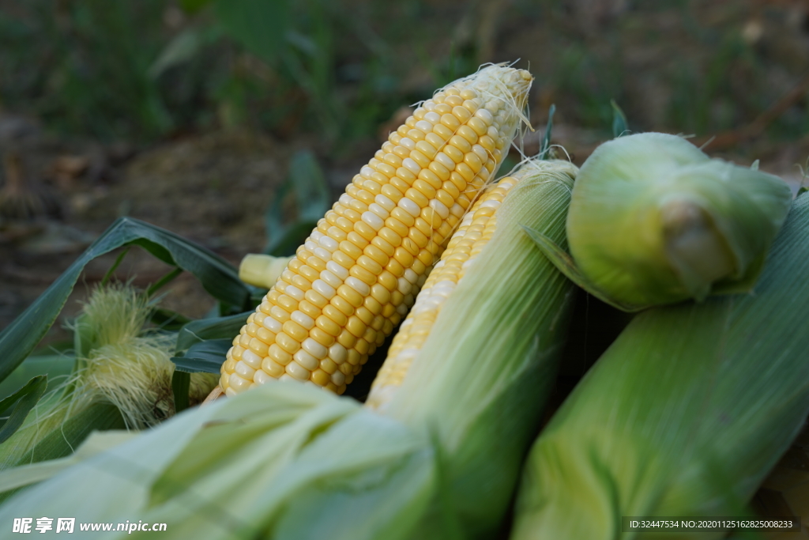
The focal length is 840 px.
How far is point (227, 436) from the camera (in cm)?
24.4
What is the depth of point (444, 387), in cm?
25.5
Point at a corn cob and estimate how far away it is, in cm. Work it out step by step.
Pixel: (380, 238)
Endpoints: (235, 394), (516, 70)
Size in pixels = sqrt((516 - 235)^2 + (394 - 70)^2) = 429 px
Actual size ≈ 17.2 cm
Distance from the camera = focal length * actual size / size in pixels = 840 * 17.2 / 429 = 33.7 cm
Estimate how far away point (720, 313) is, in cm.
26.8
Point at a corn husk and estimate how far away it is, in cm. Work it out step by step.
Pixel: (671, 222)
Endpoints: (567, 222), (782, 222)
Size in pixels = 782 - 567 = 215 px
Actual size ≈ 6.2 cm
Distance from the camera = focal length * actual size / size in pixels = 840 * 6.2 / 215 = 24.2 cm
